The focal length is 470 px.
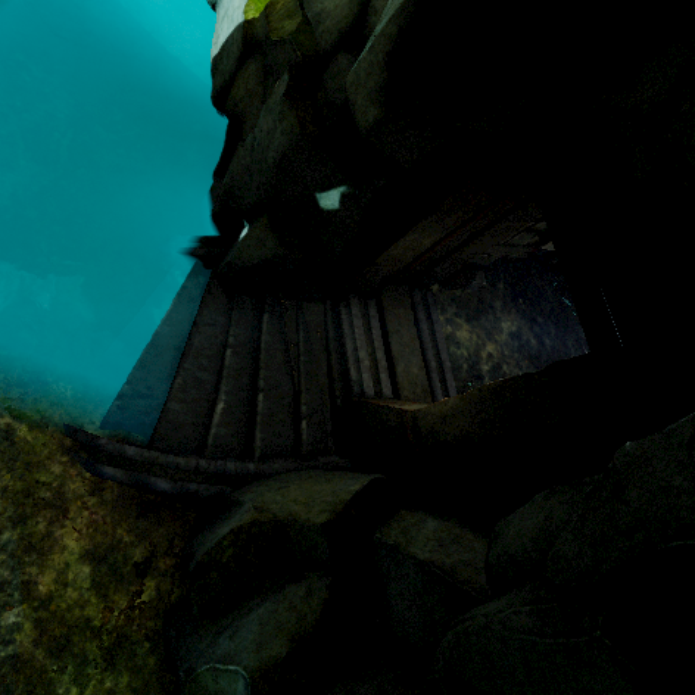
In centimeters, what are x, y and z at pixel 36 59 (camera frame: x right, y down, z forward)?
(-600, -556, 829)

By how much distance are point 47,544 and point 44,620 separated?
79cm

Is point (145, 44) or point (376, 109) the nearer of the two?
point (376, 109)

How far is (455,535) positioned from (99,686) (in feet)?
13.9

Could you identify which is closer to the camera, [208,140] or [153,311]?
[153,311]

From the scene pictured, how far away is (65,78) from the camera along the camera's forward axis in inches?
334

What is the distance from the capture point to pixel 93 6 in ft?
30.6

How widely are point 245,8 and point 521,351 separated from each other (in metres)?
7.90

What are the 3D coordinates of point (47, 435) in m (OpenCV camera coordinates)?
(-4.11, 1.18, 6.27)

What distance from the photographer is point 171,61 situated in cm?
1016

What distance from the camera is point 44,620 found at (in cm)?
528

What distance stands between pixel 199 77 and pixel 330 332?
7485 mm

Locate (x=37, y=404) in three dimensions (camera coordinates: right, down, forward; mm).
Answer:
(-4374, 784, 6413)

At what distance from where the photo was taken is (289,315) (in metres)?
7.71

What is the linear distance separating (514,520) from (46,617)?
5319 millimetres

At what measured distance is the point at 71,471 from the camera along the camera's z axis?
6.17m

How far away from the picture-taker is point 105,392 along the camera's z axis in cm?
705

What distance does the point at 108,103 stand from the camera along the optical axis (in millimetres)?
8940

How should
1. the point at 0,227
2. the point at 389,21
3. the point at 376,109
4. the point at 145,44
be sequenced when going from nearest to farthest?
the point at 389,21, the point at 376,109, the point at 0,227, the point at 145,44

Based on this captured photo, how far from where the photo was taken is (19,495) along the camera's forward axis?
573 centimetres

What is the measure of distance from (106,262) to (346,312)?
14.4 feet

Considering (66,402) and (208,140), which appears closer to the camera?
(66,402)

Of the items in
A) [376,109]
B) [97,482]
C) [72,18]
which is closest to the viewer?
[376,109]
